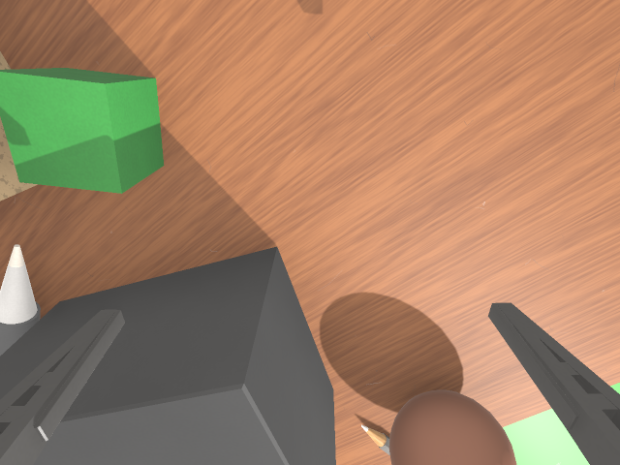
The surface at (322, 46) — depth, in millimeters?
114 mm
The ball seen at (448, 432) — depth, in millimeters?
148 mm
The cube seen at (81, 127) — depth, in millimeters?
97 mm
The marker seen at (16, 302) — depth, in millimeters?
151 mm
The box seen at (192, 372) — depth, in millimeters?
94 mm
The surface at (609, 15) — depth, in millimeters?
107 mm
